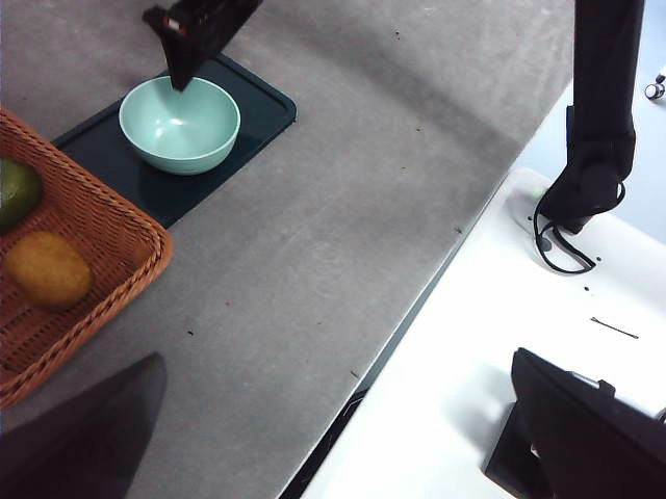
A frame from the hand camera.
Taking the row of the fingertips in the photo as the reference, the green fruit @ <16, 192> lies above it.
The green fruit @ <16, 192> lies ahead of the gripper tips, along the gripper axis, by 31.2 centimetres.
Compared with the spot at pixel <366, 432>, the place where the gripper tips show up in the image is higher.
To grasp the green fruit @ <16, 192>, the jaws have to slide left.
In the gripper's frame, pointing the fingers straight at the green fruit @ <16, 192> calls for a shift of 29.3 centimetres left and 2.9 centimetres down.
